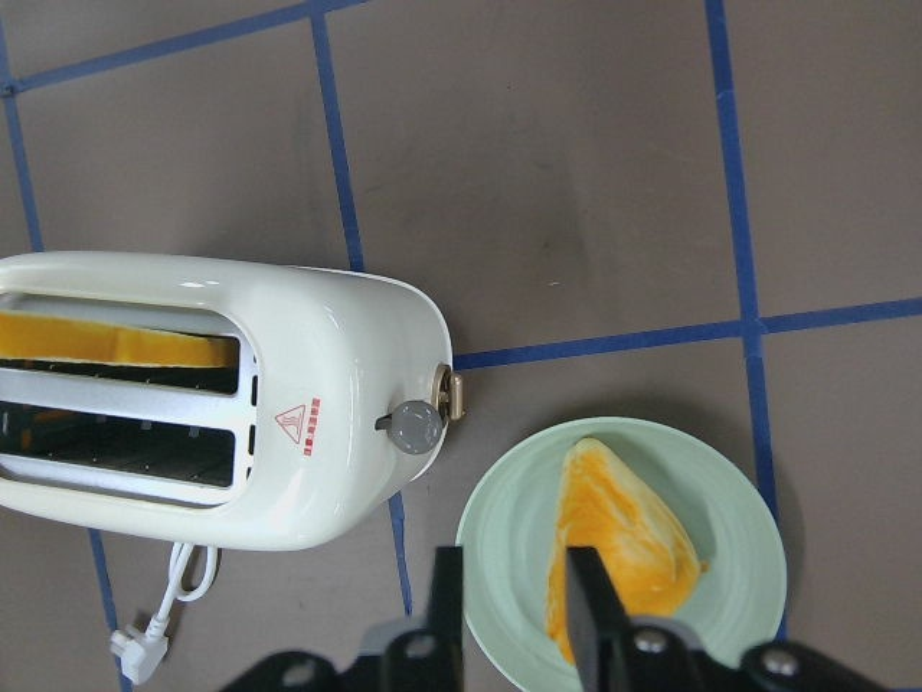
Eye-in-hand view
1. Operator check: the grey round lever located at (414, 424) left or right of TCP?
left
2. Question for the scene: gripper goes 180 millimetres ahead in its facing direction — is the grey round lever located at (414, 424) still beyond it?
No
